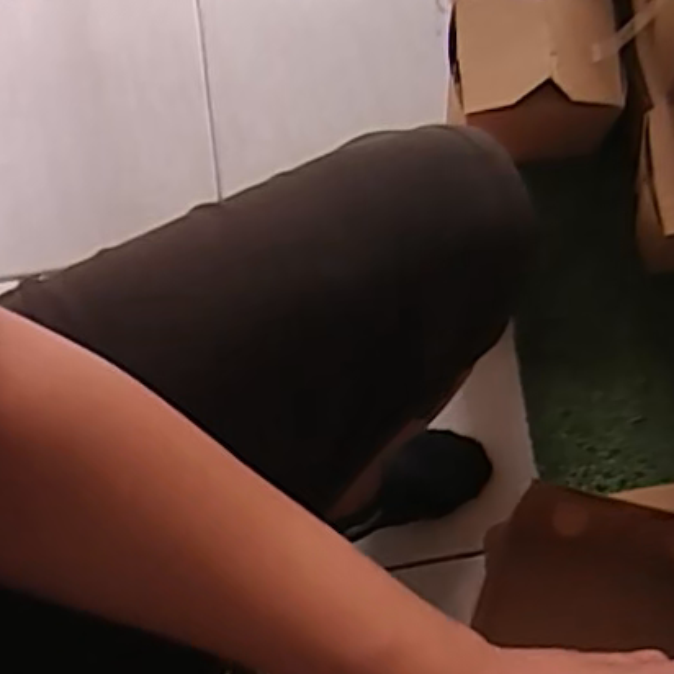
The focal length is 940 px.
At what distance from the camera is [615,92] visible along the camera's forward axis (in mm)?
562

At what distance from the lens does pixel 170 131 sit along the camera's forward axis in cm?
126.2

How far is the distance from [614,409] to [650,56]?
210 mm

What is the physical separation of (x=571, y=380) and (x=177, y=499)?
30.4 cm

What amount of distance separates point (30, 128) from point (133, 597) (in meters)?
1.043

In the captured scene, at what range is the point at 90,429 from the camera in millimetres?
351

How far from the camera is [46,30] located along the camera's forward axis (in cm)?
130.5

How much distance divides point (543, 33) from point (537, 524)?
29.2 centimetres

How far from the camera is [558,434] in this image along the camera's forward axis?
0.569 metres

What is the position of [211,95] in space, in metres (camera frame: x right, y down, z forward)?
(-0.157, -0.308, 1.260)

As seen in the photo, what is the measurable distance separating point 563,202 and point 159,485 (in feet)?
1.112

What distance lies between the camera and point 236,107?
125.6 cm

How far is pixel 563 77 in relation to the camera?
1.846ft

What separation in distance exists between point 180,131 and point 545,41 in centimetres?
77.3

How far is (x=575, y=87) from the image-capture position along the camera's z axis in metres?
0.564

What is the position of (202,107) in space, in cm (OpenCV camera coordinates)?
(-17.0, -29.3, 125.7)

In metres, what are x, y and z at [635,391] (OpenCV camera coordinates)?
(0.190, 0.035, 0.579)

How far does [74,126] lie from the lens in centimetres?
128.2
